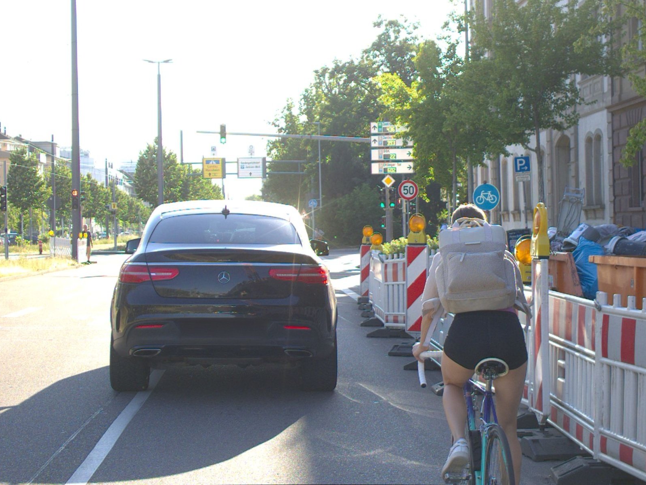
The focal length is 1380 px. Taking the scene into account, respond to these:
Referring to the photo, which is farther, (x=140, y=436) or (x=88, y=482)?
(x=140, y=436)

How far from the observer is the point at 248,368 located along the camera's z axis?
1177 centimetres

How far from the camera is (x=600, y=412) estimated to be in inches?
330

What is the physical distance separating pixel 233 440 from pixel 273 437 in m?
0.28

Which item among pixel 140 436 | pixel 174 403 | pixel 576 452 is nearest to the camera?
pixel 576 452

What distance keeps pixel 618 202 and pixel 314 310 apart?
28060mm

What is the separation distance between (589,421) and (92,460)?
3192 millimetres

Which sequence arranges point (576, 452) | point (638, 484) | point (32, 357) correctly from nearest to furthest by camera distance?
1. point (638, 484)
2. point (576, 452)
3. point (32, 357)

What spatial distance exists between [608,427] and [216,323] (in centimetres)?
385

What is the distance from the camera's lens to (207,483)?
8131 mm

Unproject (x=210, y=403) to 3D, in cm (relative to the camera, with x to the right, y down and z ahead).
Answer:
(-94, 134, 1162)

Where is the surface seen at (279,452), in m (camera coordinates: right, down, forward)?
(-0.30, 1.41, 9.41)

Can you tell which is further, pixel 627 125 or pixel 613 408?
pixel 627 125

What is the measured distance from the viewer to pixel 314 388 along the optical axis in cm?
1194

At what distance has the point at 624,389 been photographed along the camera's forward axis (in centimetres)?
784

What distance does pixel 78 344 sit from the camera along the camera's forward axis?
57.1 feet

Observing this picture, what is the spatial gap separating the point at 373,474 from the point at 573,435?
1.44 meters

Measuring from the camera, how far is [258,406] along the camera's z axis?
11555 millimetres

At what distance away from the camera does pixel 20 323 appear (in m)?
21.0

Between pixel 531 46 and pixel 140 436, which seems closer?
pixel 140 436

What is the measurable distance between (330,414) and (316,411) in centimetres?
23

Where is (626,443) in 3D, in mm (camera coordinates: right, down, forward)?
(1711, 1121, 7794)

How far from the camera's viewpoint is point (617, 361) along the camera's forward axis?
7957 millimetres
